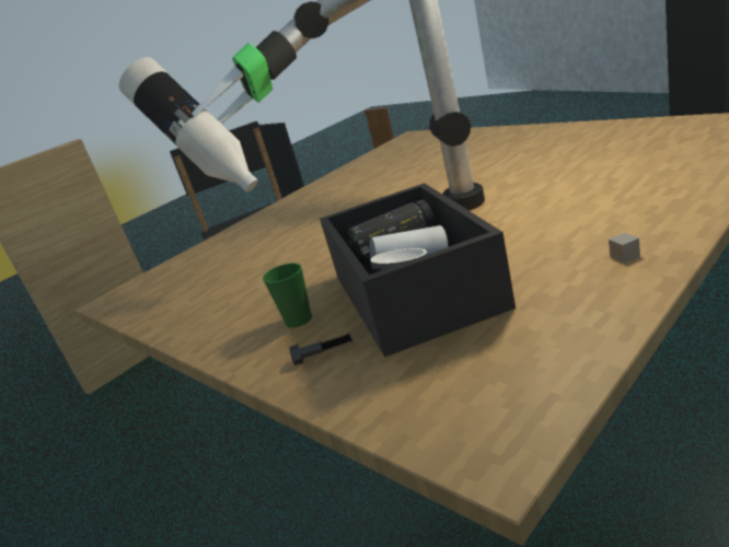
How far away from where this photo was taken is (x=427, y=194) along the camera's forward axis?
1.013m

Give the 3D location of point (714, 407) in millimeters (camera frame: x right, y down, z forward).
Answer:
(951, 365, 1622)

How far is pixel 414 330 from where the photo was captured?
2.637 ft

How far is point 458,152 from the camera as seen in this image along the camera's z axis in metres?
1.167

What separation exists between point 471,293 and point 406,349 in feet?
0.385

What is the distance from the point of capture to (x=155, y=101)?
105.7 cm

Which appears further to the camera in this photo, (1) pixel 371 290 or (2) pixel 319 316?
(2) pixel 319 316

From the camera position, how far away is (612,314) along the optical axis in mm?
764

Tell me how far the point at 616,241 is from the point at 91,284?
2243 millimetres

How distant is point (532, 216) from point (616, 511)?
79.5 cm

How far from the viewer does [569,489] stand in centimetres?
149.9

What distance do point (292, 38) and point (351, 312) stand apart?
545mm

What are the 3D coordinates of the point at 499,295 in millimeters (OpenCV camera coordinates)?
(188, 31, 819)

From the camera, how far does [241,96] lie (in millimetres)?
1154

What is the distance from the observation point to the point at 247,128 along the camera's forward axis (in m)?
2.655

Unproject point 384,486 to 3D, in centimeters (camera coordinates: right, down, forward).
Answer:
(5.7, 60.2, 165.9)

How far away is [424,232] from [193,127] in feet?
1.551

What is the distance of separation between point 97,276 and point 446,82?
6.402 feet

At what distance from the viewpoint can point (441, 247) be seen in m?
0.895
